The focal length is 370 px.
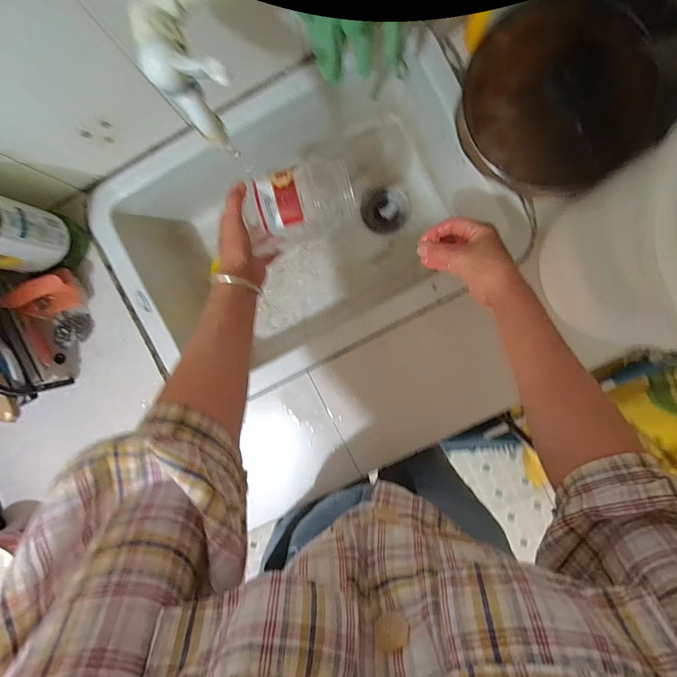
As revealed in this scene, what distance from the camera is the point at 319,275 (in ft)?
2.415

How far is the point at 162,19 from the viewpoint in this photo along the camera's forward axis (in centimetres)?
30.2

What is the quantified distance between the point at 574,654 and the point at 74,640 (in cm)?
22.9

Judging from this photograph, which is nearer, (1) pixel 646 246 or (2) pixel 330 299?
(1) pixel 646 246

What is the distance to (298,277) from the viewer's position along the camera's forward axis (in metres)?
0.728

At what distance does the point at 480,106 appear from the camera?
0.475 m

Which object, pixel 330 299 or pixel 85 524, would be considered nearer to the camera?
pixel 85 524

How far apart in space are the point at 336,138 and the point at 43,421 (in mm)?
689

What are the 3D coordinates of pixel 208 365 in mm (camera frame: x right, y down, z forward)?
(-121, 25, 342)

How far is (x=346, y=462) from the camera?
577 millimetres

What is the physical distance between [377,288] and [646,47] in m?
0.485

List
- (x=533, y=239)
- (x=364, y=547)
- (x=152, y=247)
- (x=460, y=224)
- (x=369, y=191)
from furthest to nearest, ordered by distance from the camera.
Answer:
(x=369, y=191) > (x=152, y=247) > (x=533, y=239) > (x=460, y=224) > (x=364, y=547)

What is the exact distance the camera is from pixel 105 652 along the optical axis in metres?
0.172

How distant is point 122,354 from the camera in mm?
594

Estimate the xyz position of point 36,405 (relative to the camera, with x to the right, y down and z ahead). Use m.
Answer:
(-0.449, 0.099, 0.544)

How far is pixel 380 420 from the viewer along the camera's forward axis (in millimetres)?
640

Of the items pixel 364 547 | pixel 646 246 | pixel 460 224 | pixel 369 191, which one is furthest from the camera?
pixel 369 191

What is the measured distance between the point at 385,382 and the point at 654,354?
39.2 cm

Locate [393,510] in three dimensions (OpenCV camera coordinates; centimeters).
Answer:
(4.7, 14.6, 31.1)

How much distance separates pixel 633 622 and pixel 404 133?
2.436 feet

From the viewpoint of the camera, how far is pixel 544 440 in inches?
13.93

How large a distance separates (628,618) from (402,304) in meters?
0.424

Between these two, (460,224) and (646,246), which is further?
(460,224)
